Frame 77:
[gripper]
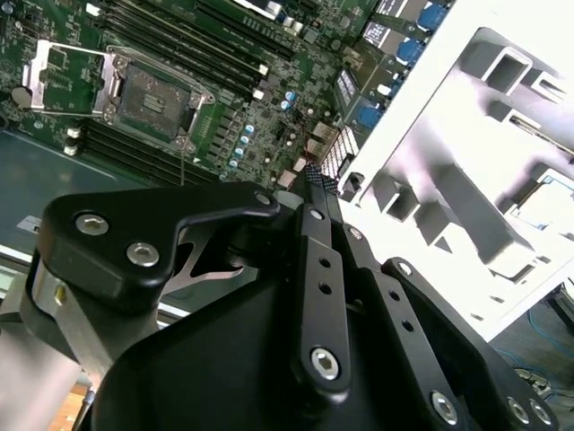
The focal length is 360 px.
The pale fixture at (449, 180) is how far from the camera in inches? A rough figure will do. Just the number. 15
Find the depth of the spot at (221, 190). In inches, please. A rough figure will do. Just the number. 4
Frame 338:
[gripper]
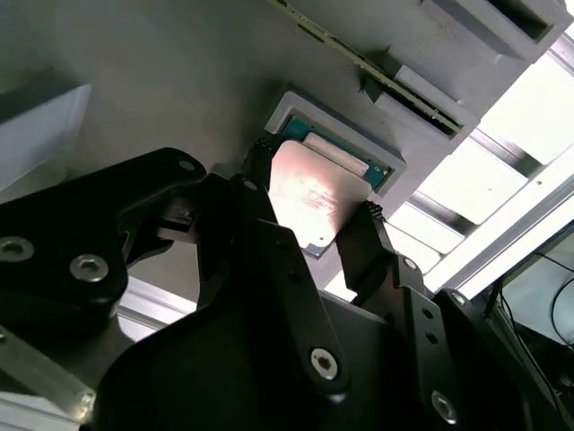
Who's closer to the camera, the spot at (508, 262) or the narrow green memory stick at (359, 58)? narrow green memory stick at (359, 58)
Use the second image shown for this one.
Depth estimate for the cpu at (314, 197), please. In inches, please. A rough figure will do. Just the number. 6
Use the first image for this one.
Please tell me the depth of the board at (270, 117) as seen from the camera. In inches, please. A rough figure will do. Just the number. 13
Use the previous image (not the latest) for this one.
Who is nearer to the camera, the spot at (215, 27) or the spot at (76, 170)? spot at (215, 27)
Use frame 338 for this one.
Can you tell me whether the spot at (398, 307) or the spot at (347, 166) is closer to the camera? spot at (398, 307)
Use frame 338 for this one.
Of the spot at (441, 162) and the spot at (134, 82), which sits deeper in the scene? spot at (441, 162)
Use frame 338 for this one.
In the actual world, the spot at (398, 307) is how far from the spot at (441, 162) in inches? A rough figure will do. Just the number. 4
